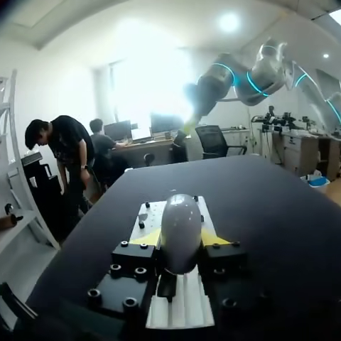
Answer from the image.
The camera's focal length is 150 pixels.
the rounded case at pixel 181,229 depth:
7.3 cm
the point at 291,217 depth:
21.2 cm
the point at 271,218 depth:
23.4 cm
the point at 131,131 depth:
253.6 cm
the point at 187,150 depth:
247.2 cm
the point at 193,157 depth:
252.8 cm
